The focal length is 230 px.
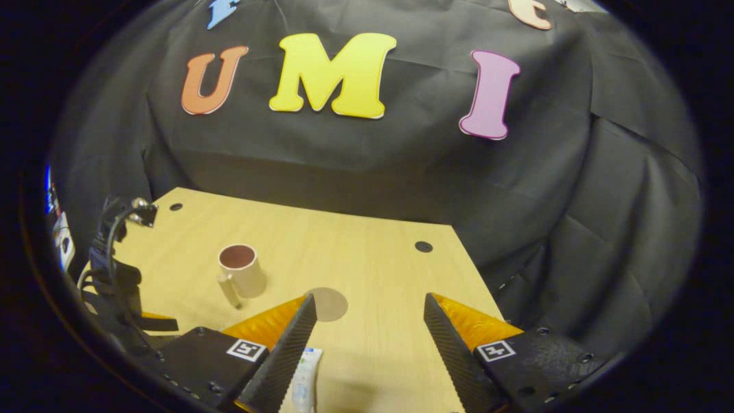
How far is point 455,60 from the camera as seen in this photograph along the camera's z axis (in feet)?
1.549

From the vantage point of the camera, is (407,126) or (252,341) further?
(407,126)

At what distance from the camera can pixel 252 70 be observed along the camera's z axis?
1.765ft

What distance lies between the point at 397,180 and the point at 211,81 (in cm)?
83.7

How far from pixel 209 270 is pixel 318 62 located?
2.298 feet

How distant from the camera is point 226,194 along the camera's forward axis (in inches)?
28.44

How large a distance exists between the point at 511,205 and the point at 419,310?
557 millimetres

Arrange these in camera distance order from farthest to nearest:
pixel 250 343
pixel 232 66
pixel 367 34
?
pixel 232 66, pixel 367 34, pixel 250 343

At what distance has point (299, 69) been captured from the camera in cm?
53.3

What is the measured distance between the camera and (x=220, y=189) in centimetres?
71.2

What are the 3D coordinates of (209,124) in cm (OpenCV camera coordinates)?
(-59.3, -34.0, 60.5)

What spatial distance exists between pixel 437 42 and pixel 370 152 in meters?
0.461

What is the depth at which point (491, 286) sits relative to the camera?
2.867 ft

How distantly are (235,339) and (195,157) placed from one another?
0.893 m

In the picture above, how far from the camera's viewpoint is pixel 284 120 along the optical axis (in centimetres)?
60.8

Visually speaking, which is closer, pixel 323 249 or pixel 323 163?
pixel 323 249

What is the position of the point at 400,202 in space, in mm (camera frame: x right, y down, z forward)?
(110, -15, 710)

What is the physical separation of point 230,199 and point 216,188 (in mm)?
99

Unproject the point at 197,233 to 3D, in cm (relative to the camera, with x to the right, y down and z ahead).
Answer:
(-48.2, 9.0, 48.3)

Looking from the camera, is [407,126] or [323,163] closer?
[407,126]

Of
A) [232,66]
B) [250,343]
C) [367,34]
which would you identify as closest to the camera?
[250,343]

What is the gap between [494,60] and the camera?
0.434 metres

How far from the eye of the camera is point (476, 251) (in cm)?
78.4
